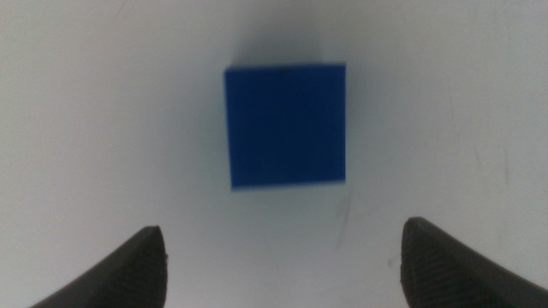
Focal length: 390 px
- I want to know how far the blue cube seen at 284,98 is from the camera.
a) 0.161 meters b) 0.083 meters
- a
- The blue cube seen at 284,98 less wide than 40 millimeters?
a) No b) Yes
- a
